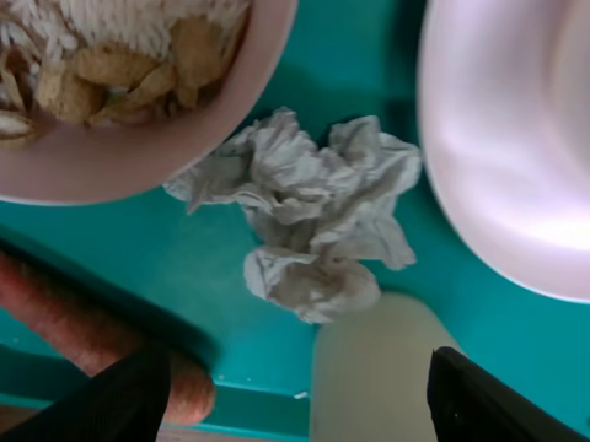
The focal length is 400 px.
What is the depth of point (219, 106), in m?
0.108
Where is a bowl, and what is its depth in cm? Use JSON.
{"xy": [85, 166], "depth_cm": 10.9}
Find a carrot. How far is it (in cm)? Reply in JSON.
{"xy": [80, 329], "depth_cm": 15.3}
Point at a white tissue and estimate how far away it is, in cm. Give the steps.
Pixel: (315, 194)
Edges: (244, 264), (395, 137)
Span in the image = √((395 - 244)² + (264 - 137)²) = 197 px
Real span ≈ 6.5 cm
Distance from the camera = focal length × real span / span in the image = 400 × 6.5 / 197 = 13.2 cm
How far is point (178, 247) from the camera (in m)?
0.161
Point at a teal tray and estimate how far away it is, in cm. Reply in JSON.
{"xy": [554, 345], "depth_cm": 19.9}
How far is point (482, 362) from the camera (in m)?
0.200
